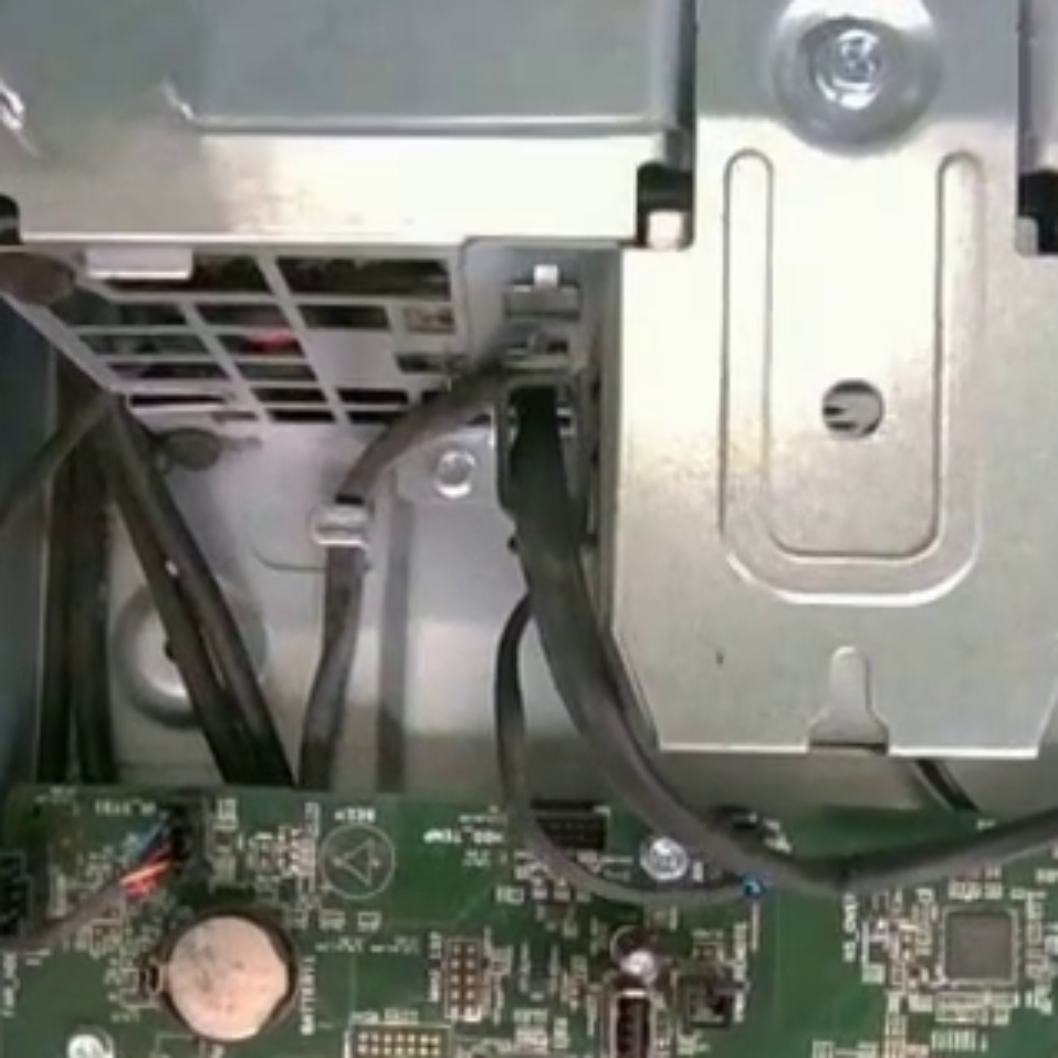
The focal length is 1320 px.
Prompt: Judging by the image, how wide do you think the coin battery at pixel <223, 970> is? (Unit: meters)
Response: 0.021 meters

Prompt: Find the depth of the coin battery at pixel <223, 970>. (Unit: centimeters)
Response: 21.2 centimeters

